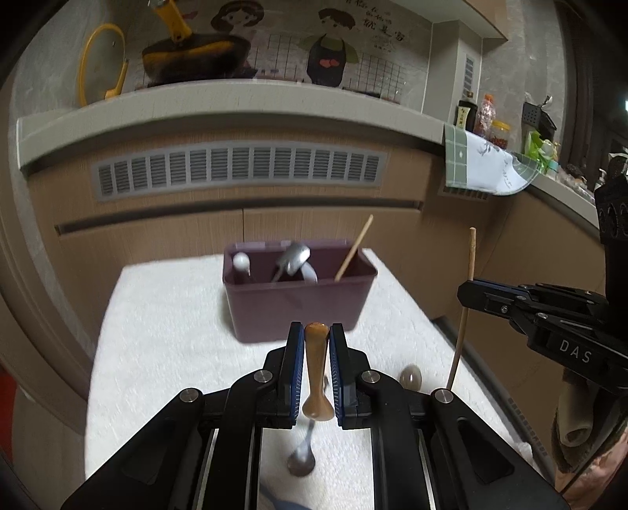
Between the surface at (209, 119) and the surface at (165, 208), which is nearer the lens?
Answer:
surface at (209, 119)
Please tell me the depth of the surface at (324, 130) as seen from the camera. Report lengths in inches. Number only.
Answer:
15.3
How far is the surface at (165, 208) to the surface at (209, 119)? Report lengths in inches. Number only.
Answer:
7.0
Does the surface at (448, 411) appear closer to the camera than the surface at (200, 72) in this picture?
Answer:
Yes.
Is it the surface at (144, 190) or the surface at (348, 145) that's farther from the camera?
Answer:
surface at (348, 145)
